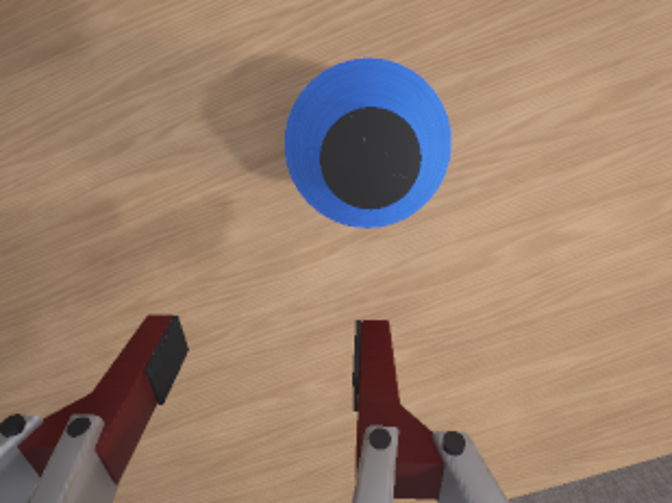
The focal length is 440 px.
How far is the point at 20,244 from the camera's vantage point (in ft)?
0.972

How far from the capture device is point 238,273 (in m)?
0.295

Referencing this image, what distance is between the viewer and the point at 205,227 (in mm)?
286

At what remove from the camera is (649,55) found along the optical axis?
0.789 ft

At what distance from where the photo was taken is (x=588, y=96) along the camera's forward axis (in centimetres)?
24.9

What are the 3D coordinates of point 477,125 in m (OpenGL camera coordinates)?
(0.085, 0.076, -0.257)

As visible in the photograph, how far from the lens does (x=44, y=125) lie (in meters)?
0.271

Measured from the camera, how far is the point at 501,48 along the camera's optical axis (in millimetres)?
244

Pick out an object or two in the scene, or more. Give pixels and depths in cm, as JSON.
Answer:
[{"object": "bottle", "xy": [368, 142], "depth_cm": 12.7}]

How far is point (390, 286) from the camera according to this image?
0.292 meters
